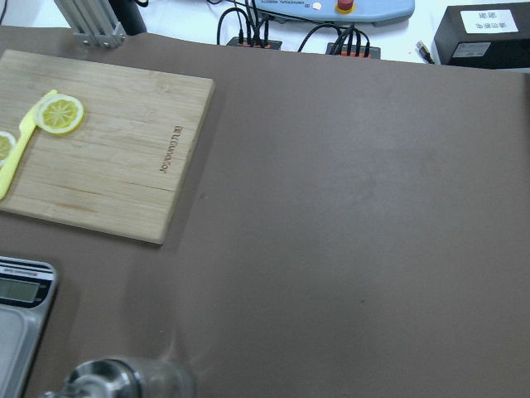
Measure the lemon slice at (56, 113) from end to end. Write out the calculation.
Actual span: about 6.8 cm
Edges: (35, 107), (81, 120)
Span in the image = sqrt((81 - 35)^2 + (120 - 107)^2) = 48 px
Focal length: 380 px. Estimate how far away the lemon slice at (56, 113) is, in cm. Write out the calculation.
Distance from the camera = focal length * actual span / span in the image = 380 * 6.8 / 48 = 53.8 cm
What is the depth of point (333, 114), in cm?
51.6
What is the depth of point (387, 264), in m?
0.433
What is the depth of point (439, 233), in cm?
44.3
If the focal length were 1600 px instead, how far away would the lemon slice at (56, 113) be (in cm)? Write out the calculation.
Distance from the camera = focal length * actual span / span in the image = 1600 * 6.8 / 48 = 226.7 cm
